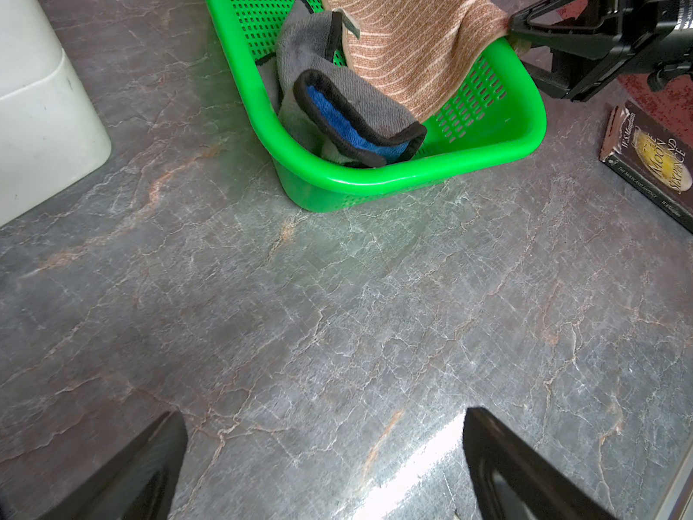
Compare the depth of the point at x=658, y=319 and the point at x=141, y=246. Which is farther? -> the point at x=658, y=319
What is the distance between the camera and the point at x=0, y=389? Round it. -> 6 inches
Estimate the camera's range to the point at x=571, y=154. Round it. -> 18 inches
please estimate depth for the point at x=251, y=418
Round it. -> 8 inches
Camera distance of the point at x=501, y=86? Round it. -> 11 inches
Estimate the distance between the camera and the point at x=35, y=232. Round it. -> 7 inches
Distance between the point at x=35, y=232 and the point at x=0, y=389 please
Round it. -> 4 inches
